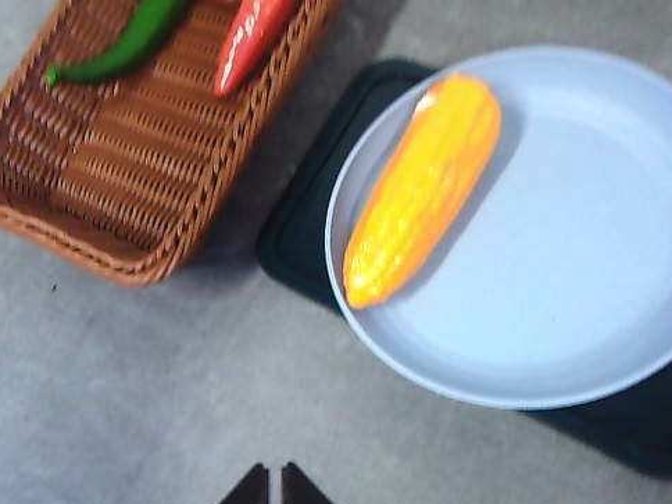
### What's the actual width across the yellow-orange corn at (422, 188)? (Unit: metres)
approx. 0.046 m

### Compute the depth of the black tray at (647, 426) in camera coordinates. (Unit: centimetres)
approx. 29.7 cm

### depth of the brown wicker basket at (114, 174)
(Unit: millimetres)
approx. 441 mm

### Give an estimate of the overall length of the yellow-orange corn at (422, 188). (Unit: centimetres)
approx. 13.4 cm

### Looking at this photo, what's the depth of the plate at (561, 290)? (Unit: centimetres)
approx. 32.6 cm

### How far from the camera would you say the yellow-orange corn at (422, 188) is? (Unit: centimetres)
approx. 32.2 cm

